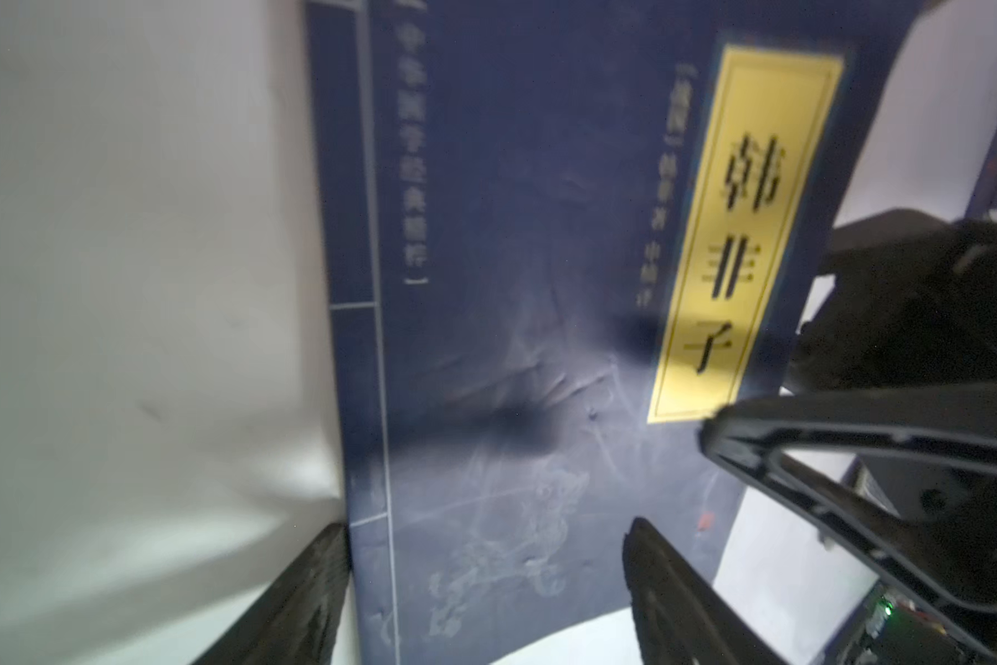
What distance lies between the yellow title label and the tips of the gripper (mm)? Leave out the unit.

121

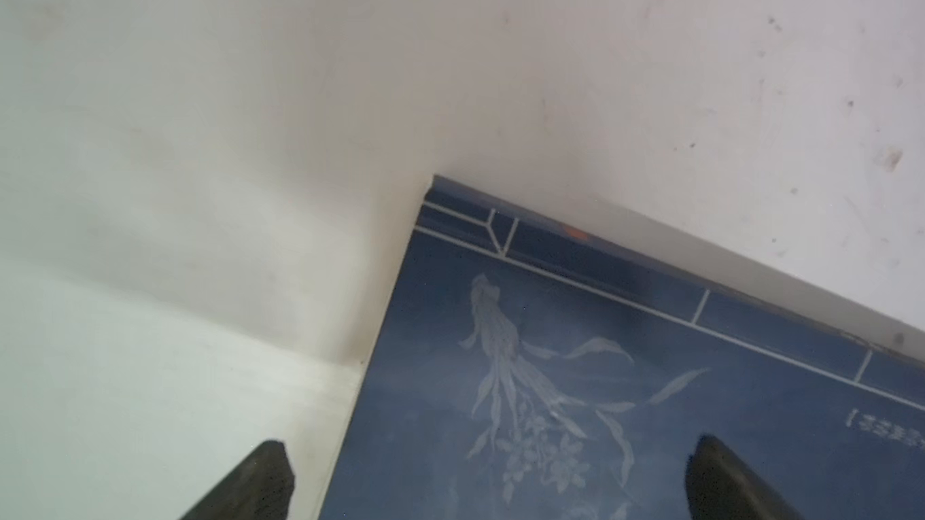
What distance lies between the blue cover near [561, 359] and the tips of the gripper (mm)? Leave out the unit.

25

